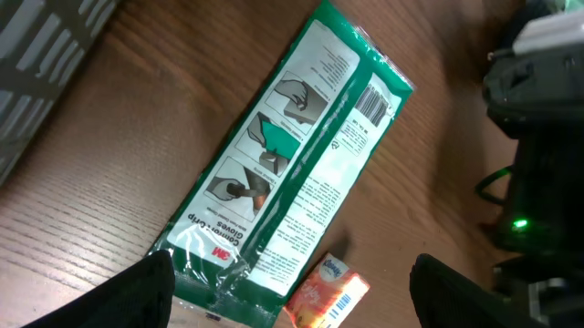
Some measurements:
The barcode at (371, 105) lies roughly 24.6 centimetres from the fingertips.
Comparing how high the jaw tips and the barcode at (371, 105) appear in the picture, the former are lower.
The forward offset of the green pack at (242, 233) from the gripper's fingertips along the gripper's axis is 14.0 centimetres.
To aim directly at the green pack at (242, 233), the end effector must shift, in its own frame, down.
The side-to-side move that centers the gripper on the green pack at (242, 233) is 4.6 centimetres to the left.
